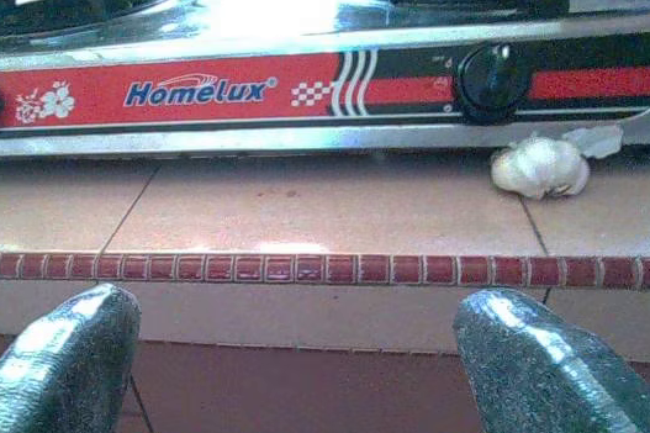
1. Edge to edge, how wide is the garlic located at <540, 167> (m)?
0.038 meters
